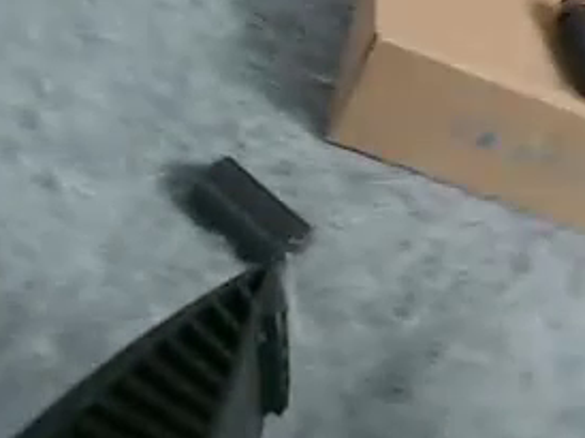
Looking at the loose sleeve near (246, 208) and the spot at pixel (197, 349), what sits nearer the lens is the spot at pixel (197, 349).
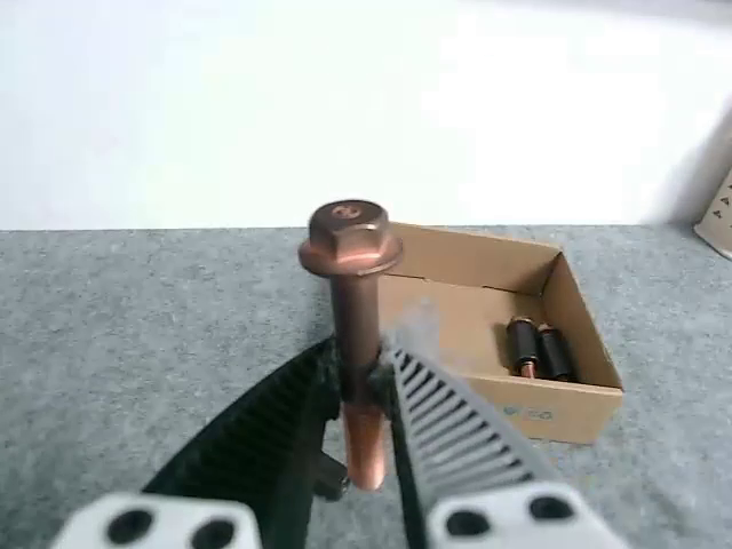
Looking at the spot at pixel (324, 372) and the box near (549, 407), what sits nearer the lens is the spot at pixel (324, 372).
